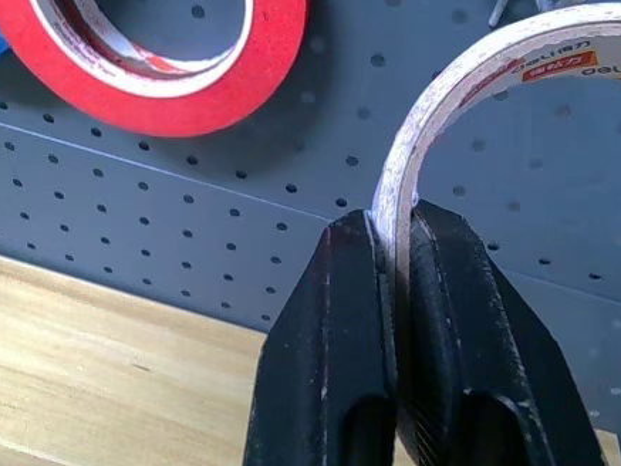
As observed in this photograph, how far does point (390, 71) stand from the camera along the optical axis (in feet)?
0.73

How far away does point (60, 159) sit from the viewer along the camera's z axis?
302 mm

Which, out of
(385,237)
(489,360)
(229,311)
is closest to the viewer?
(489,360)

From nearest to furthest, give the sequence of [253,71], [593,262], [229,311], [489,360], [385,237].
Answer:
[489,360], [385,237], [253,71], [593,262], [229,311]

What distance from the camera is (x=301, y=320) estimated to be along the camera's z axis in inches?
2.75

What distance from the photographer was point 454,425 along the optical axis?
61 mm

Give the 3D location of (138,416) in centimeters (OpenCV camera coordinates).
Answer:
(-8.8, 9.4, 29.8)

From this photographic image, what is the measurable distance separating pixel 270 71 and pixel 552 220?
0.483 ft

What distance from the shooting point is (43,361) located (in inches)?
12.26

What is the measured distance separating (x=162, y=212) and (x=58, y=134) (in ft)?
0.22

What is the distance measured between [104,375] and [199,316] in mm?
59

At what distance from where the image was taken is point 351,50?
21.9 cm

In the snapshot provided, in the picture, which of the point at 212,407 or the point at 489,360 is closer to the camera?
the point at 489,360

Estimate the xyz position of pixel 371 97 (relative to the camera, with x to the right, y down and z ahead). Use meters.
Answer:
(0.026, -0.057, 0.231)

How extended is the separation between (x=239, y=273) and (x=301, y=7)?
0.18m

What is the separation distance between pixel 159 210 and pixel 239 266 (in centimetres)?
5.5

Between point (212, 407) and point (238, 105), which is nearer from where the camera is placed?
point (238, 105)

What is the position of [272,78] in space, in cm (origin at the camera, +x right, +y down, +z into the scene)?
(-1.4, -5.9, 21.0)

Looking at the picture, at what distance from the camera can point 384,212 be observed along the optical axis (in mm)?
84

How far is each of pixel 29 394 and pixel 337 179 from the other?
0.19m

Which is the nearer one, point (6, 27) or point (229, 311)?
point (6, 27)

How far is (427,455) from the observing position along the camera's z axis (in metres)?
0.07

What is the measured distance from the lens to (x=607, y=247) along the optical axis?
260 mm
